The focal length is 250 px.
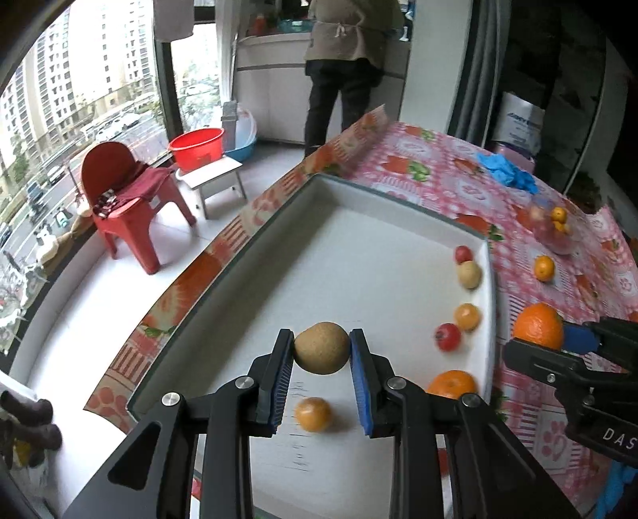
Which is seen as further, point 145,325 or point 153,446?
point 145,325

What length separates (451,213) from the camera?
0.985 ft

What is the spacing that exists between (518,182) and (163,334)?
66.3cm

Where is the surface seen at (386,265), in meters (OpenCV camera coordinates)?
(0.062, -0.007, 0.228)

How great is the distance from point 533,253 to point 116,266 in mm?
1466

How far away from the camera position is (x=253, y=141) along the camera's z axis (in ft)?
4.656

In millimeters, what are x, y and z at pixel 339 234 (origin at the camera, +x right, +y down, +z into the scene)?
(18, -39, 250)

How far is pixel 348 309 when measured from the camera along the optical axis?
0.196 meters

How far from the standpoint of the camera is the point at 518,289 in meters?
0.221

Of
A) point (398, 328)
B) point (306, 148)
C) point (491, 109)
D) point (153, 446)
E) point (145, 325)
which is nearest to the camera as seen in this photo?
point (153, 446)

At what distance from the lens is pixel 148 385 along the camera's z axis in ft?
0.381

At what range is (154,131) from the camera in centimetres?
129.7

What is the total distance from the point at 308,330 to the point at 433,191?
1.041 ft

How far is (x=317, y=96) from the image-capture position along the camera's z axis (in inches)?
40.15

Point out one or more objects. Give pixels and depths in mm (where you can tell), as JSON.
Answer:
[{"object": "brown kiwi", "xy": [321, 348], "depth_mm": 105}, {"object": "small orange fruit", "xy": [313, 414], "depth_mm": 125}, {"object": "white tray", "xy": [401, 206], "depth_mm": 248}, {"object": "red chair", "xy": [141, 229], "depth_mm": 758}, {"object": "person", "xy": [347, 60]}]

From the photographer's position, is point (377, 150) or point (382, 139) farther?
point (382, 139)

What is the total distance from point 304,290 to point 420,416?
0.505 feet

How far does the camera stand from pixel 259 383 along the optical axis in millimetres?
81
